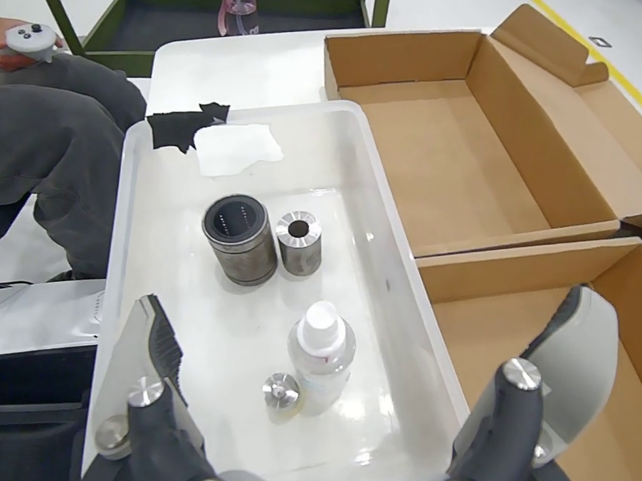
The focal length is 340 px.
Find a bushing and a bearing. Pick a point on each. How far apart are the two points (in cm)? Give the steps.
Bushing: pixel (299, 242), depth ≈ 28.4 cm
Bearing: pixel (238, 240), depth ≈ 25.9 cm
Offset in the image plane ≈ 4.2 cm
Depth offset = 28.4 − 25.9 = 2.5 cm
Distance = √(offset in the image plane² + depth offset²) = √(4.2² + 2.5²) = 4.9 cm
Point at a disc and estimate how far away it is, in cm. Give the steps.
Position in the image: (282, 392)
Edge pixels: (277, 373), (286, 412)
Apparent span = √((286 − 277)² + (412 − 373)²) = 40 px
Real span ≈ 2.7 cm
Depth = focal length × real span ÷ apparent span = 340 × 2.7 ÷ 40 = 23.0 cm
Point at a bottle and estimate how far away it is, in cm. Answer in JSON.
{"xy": [322, 357], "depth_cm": 18.0}
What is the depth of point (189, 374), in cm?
27.8
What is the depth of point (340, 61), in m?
0.429
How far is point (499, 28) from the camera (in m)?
0.427
